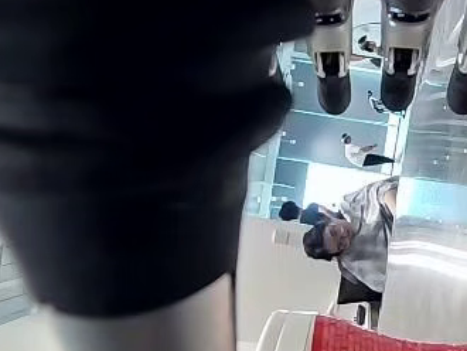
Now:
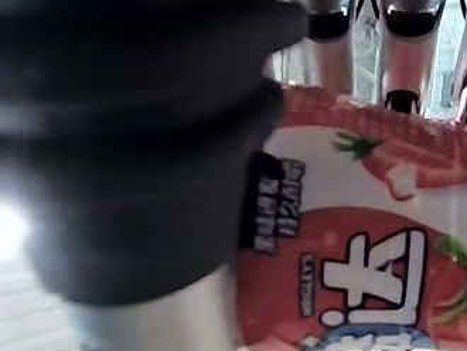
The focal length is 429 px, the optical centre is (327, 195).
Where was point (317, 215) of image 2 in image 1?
moved
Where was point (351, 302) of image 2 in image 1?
moved
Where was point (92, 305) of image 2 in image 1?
on the gripper
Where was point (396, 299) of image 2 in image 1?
moved
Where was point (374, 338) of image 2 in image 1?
moved
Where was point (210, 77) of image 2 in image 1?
on the gripper
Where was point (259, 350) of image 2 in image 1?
on the gripper
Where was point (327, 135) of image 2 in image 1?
moved
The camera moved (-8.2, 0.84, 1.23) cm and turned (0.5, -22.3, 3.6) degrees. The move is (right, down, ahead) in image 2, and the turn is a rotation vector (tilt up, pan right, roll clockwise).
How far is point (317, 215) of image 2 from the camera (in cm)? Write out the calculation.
In image 1: it moved, so can't triangulate
Estimated depth ≈ 8.9 cm
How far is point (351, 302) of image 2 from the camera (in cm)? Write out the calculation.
In image 1: it moved, so can't triangulate
Estimated depth ≈ 8.9 cm
